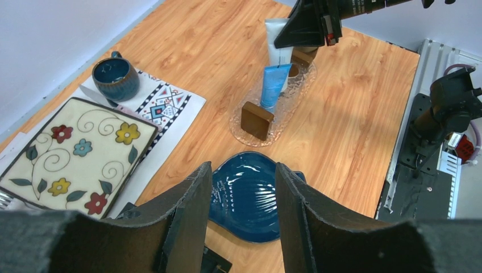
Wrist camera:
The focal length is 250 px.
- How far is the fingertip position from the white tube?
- approx. 31.0 centimetres
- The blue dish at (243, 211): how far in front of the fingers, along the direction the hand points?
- approx. 8.8 centimetres
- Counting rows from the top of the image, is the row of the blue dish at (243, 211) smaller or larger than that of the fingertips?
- larger
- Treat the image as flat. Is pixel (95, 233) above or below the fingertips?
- below
